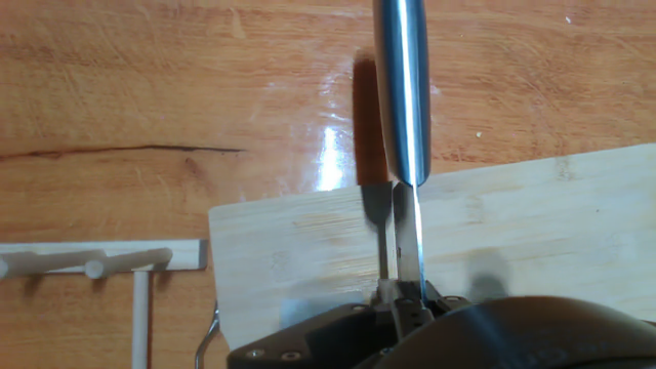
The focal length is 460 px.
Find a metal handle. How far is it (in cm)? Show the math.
Position in the image: (411, 138)
Edge pixels: (379, 94), (429, 91)
Size in pixels = √((429 − 379)² + (94 − 91)²) = 50 px
Real size ≈ 2.0 cm
Distance = focal length × real size ÷ size in pixels = 460 × 2.0 ÷ 50 = 18.4 cm
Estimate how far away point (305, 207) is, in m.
0.305
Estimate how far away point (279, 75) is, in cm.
33.3
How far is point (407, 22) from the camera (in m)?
0.177
